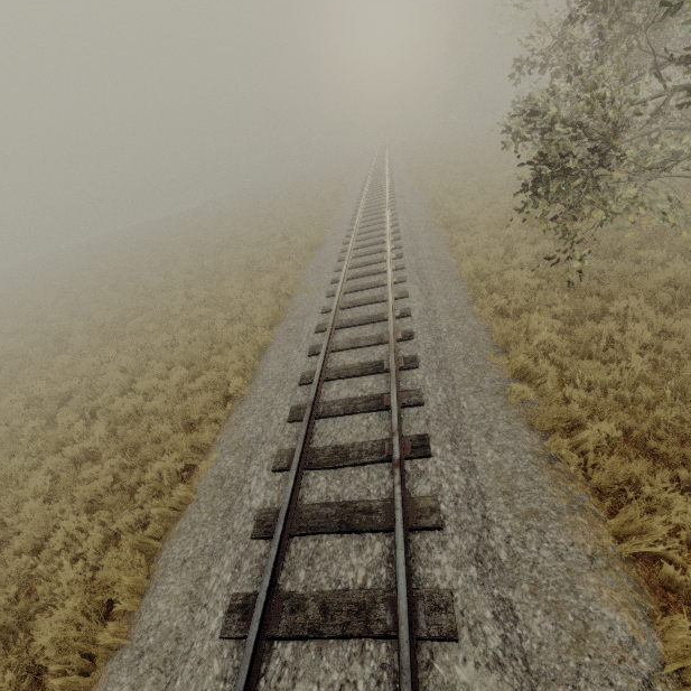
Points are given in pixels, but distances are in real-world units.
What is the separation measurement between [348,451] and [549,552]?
2.79 metres

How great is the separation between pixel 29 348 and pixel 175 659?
660 inches

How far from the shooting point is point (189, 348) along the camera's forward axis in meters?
10.7

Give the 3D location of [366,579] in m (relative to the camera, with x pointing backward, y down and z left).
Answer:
(-4.04, 2.62, -0.23)

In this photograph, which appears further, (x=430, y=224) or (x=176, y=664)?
(x=430, y=224)

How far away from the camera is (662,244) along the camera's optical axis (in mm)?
9711

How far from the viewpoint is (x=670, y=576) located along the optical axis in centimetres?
384

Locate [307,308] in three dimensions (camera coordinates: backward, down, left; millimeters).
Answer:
(-11211, -1167, 1203)

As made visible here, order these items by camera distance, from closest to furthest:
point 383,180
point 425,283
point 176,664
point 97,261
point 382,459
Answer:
point 176,664 → point 382,459 → point 425,283 → point 383,180 → point 97,261

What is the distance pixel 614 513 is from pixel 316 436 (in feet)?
13.9

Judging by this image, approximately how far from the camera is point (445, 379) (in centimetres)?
668

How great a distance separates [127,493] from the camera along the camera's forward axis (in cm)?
713

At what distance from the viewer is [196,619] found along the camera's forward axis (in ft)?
13.8

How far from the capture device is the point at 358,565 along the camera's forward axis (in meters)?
4.20

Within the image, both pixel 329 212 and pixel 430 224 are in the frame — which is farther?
pixel 329 212

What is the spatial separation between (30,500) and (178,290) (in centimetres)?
1136

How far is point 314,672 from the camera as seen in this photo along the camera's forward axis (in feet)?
11.3

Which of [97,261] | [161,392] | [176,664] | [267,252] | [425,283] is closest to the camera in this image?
[176,664]

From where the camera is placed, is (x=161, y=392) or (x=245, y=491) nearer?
(x=245, y=491)

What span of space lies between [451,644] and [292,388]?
5013 mm

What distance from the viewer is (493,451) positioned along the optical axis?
205 inches
